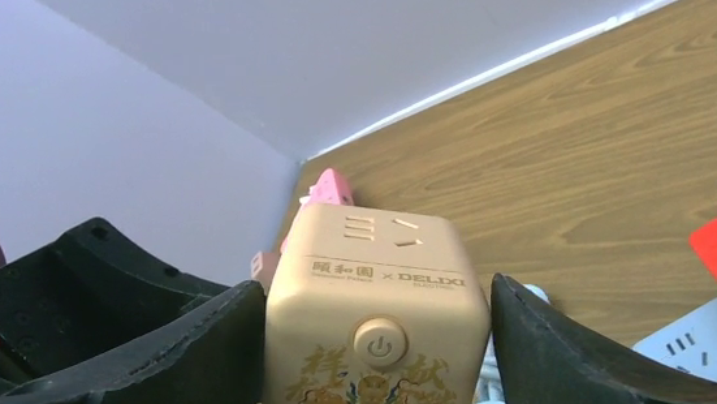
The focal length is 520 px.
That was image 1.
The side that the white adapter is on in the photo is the right.
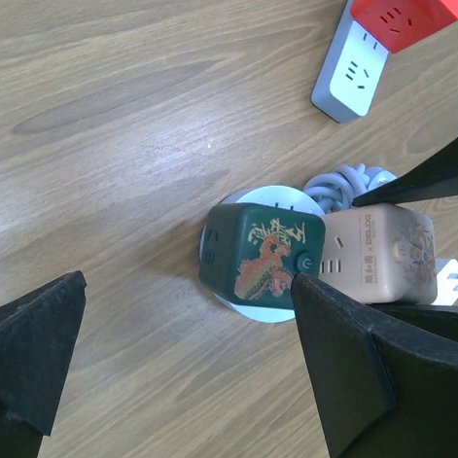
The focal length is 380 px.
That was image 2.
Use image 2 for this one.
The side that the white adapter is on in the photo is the right.
